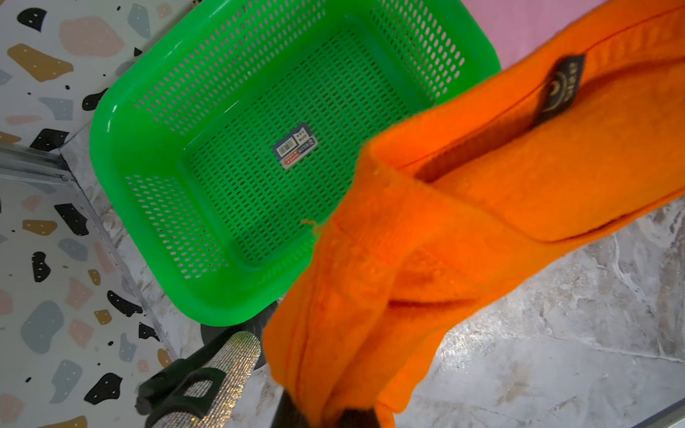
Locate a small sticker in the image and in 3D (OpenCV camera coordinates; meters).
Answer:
(294, 144), at (-0.064, -0.084, 0.336)

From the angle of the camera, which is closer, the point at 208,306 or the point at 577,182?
the point at 577,182

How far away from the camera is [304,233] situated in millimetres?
332

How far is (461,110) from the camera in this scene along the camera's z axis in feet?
0.244

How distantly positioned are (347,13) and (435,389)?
1.486 ft

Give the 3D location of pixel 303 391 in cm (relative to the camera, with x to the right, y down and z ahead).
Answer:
(-1.0, 4.3, 6.4)

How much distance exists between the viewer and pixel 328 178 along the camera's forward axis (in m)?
0.332

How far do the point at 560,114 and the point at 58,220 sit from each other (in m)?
0.571

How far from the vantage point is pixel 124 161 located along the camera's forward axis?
273mm

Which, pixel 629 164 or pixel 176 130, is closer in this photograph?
pixel 629 164

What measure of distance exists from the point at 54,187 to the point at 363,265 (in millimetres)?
572

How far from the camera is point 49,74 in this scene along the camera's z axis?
308mm

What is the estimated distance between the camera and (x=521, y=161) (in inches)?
3.10

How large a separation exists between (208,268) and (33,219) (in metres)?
0.281

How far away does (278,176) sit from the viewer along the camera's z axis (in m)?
0.339

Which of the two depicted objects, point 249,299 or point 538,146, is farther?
point 249,299

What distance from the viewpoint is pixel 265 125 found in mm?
344

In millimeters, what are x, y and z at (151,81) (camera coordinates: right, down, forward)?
(-199, -129, 262)
